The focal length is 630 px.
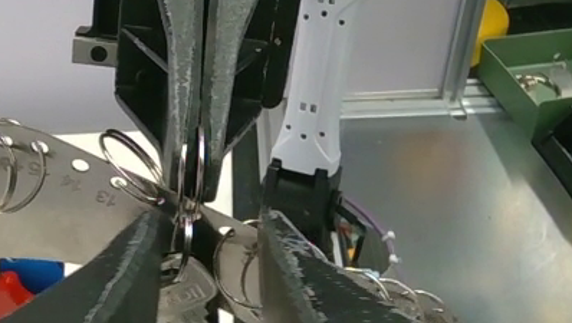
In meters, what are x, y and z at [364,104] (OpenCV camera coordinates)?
(0.113, -0.086, 0.945)

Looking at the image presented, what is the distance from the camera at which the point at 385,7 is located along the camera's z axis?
0.862 metres

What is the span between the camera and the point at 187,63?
157 mm

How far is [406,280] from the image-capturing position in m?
0.717

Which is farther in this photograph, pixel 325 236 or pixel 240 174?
pixel 240 174

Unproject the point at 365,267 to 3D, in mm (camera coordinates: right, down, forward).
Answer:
(88, 120, 721)

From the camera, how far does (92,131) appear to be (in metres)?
0.958

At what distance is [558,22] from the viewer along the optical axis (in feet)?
8.034

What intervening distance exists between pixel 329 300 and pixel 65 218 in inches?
3.81

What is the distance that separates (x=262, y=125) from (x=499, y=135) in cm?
33.1

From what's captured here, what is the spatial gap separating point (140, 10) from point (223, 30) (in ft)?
0.170

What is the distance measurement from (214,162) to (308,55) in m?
0.443

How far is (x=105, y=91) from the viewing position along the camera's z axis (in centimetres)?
91.1

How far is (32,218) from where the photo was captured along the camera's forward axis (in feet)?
0.532

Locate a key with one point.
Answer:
(184, 303)

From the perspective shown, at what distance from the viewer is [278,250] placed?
0.116 metres

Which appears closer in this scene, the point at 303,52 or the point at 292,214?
the point at 303,52

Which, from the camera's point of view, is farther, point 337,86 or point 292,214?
point 292,214
